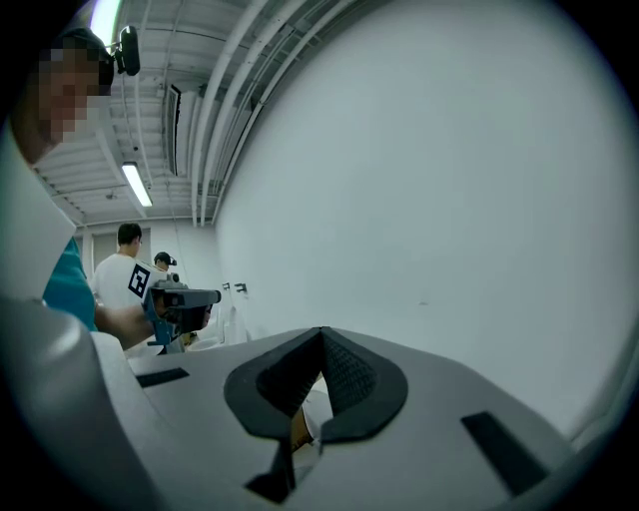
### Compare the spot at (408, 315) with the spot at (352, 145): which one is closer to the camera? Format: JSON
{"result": "spot at (408, 315)"}

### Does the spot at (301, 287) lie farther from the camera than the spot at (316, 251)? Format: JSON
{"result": true}

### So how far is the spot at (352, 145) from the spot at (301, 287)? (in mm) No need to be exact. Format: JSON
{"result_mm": 696}

